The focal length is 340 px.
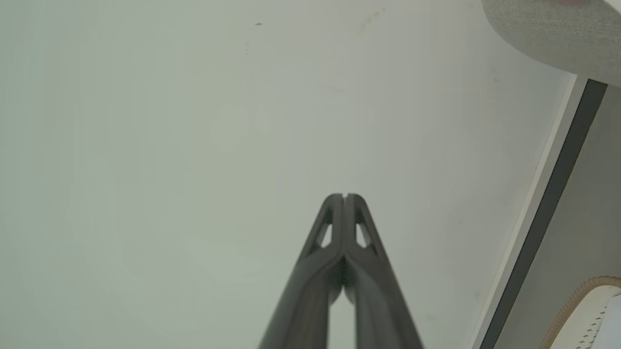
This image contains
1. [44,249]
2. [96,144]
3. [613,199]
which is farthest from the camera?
[44,249]

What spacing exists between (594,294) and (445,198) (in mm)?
288

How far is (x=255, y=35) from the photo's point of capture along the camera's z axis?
52.1cm

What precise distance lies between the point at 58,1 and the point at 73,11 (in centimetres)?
2.2

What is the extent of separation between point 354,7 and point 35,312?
958 mm

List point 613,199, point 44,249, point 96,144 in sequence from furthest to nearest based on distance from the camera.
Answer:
1. point 44,249
2. point 96,144
3. point 613,199

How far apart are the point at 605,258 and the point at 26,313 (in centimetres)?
122.3

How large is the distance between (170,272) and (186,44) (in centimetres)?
46.7

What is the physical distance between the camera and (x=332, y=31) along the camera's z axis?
0.510 metres

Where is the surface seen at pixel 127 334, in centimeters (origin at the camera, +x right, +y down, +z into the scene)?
(-43.7, 38.3, 81.6)

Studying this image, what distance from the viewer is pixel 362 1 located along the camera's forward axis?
490 millimetres

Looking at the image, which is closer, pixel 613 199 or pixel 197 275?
pixel 613 199

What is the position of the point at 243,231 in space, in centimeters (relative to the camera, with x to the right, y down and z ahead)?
(-13.3, 11.5, 67.6)

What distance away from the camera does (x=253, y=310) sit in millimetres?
769

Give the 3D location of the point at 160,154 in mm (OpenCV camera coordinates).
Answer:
(-264, -35, 614)

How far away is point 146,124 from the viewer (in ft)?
1.945

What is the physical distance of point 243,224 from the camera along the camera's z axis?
669 mm

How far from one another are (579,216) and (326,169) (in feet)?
1.618

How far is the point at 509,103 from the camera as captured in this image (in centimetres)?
53.8

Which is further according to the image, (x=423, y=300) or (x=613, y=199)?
(x=423, y=300)

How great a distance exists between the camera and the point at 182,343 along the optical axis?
82.7 cm

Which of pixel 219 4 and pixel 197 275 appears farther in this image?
pixel 197 275

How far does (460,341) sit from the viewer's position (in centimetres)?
79.1
